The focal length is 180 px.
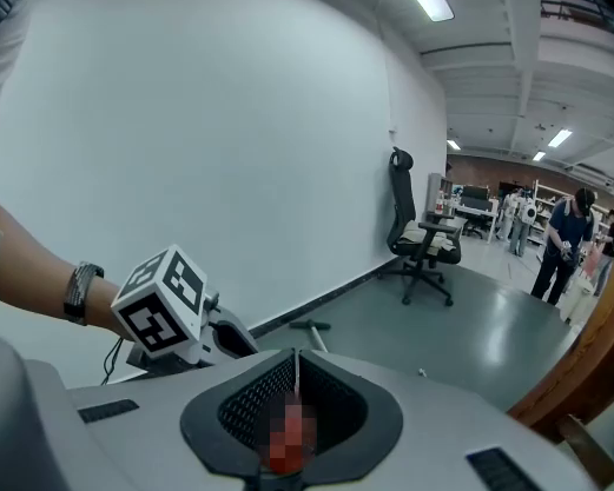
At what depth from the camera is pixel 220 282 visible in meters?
0.783

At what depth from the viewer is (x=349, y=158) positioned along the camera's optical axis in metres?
1.084

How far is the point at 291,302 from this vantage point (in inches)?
43.26

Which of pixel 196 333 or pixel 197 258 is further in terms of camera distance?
pixel 197 258

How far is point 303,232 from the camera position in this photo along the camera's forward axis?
101.1 centimetres

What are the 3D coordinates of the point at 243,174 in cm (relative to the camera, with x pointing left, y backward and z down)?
(27.5, -73.4, -31.4)

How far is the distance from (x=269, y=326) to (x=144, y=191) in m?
0.956

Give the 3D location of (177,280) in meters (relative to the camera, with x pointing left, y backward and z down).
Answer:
(0.115, -0.133, 0.030)

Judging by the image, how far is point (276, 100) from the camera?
0.719 meters

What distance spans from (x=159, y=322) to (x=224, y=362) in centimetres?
9.5

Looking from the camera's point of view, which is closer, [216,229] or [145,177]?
[145,177]

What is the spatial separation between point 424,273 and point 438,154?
6.019 ft

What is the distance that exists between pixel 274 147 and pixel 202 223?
474 mm

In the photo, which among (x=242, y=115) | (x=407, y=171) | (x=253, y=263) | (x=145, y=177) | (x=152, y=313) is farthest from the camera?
(x=407, y=171)

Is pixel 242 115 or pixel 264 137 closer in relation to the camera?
pixel 242 115

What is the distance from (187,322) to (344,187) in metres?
1.142

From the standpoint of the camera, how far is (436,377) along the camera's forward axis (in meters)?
0.680

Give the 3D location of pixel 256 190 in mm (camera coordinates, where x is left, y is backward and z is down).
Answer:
(230, -787, -257)

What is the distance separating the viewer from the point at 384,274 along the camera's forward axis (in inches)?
67.11

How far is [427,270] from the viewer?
1518mm

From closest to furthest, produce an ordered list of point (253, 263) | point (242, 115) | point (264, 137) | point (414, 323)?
point (242, 115)
point (264, 137)
point (253, 263)
point (414, 323)

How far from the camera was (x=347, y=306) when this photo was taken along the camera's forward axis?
1.279m

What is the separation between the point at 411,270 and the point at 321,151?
4.016ft
